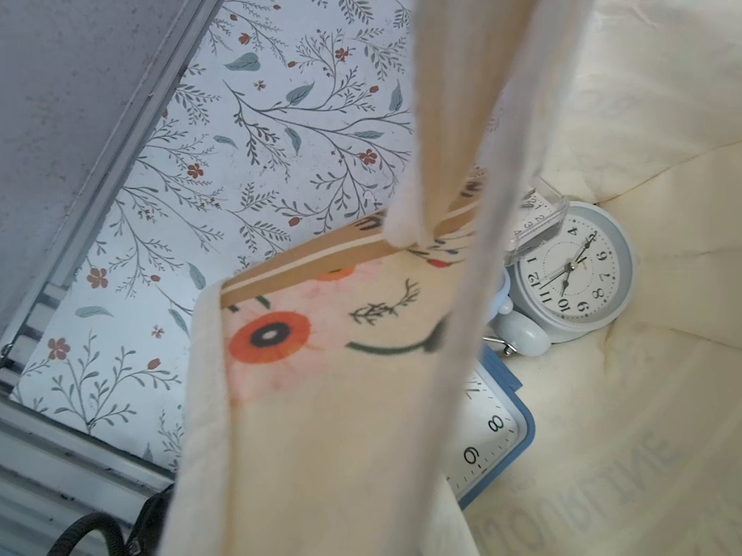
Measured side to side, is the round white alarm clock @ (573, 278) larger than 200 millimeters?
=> no
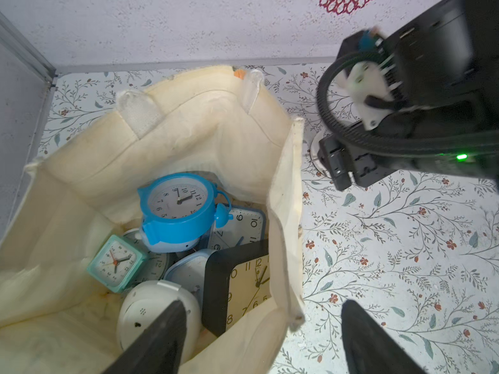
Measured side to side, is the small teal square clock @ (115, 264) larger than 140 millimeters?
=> no
